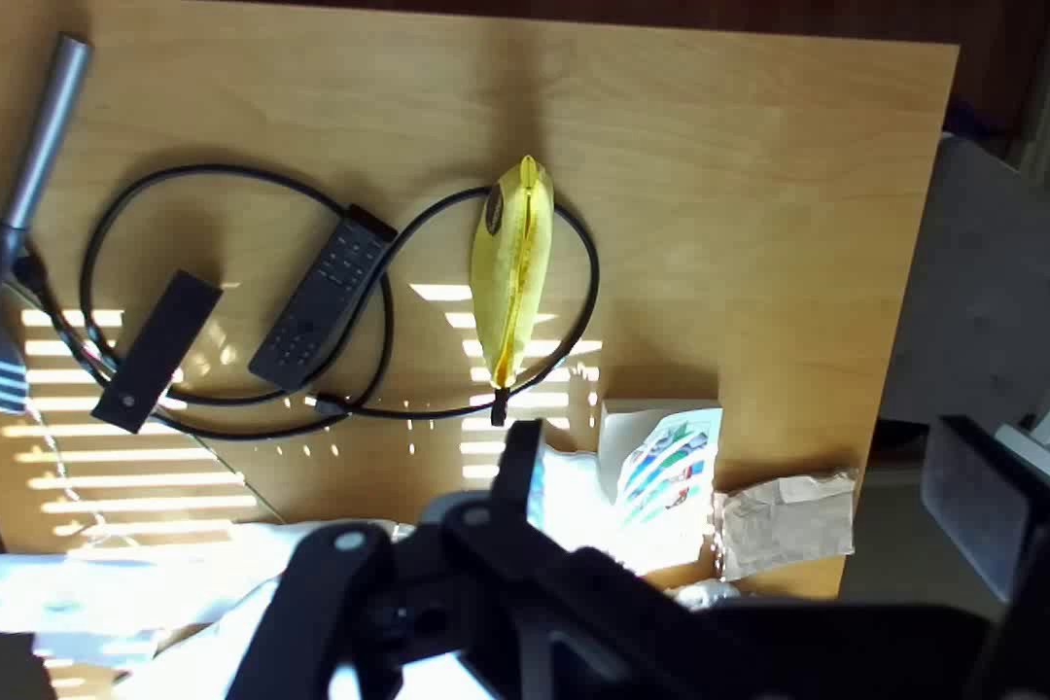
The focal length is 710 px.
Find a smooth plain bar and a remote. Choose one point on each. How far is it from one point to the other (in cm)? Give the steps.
Smooth plain bar: pixel (157, 352), depth ≈ 59.8 cm
Remote: pixel (318, 302), depth ≈ 62.5 cm
Gap across the image ≈ 13.1 cm
Depth gap = 62.5 - 59.8 = 2.7 cm
Total distance = sqrt(gap across the image^2 + depth gap^2) = sqrt(13.1^2 + 2.7^2) = 13.4 cm
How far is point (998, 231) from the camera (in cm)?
105.6
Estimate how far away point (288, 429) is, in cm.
69.2
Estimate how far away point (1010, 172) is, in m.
1.021
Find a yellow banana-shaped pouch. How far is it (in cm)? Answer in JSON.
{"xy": [513, 272], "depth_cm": 60.3}
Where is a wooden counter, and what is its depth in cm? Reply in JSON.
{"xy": [757, 174], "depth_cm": 67.4}
